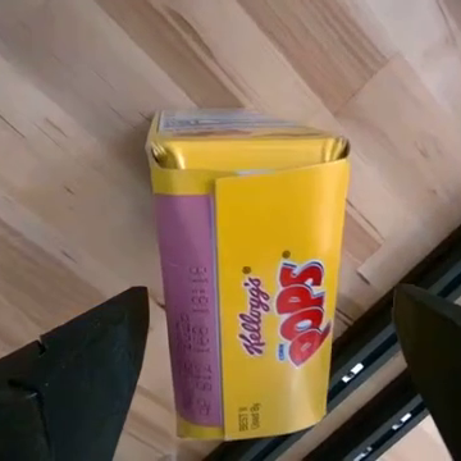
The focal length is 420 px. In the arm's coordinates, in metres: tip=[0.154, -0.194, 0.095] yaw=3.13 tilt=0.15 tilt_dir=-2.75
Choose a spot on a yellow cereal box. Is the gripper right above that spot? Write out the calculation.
Yellow cereal box: pixel (249, 277)
Spot straight below the gripper: (278, 301)
Error right in the image ≈ -0.011 m
Error up in the image ≈ 0.016 m
Image right, in the arm's axes = (cos(yaw), sin(yaw)) = (cos(3.13), sin(3.13)) = (-1.000, 0.012)
Image up, in the arm's axes = (-sin(yaw), cos(yaw)) = (-0.012, -1.000)
Move = error right × image right + error up × image up = -0.011 × (-1.000, 0.012) + 0.016 × (-0.012, -1.000) = (0.011, -0.016) m
Goal = tip + move = (0.154, -0.194) + (0.011, -0.016) = (0.165, -0.210) m
Distance to move = √(0.011² + (-0.016)²) = 0.019 m
Lined up (within 0.02 m)? 0.019 < 0.02, so yes
